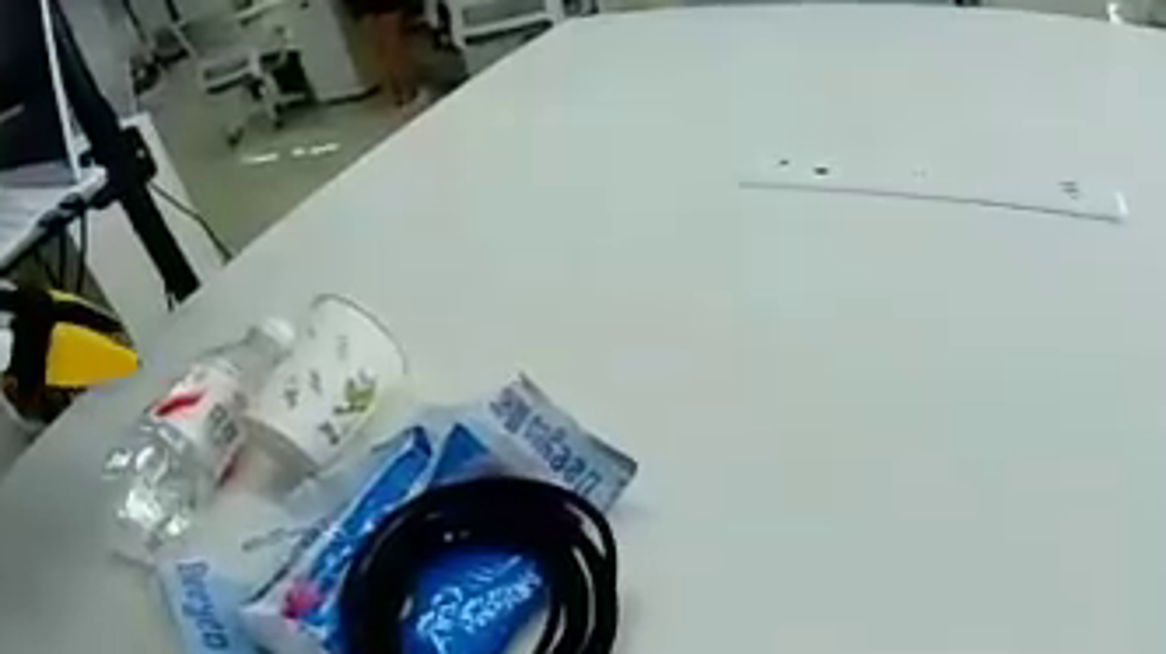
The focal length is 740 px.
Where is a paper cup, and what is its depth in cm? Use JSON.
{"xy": [337, 372], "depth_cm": 37.3}
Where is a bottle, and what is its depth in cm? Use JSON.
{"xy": [180, 449], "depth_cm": 37.9}
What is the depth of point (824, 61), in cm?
69.2
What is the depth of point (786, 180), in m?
0.504
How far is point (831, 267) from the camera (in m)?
0.409
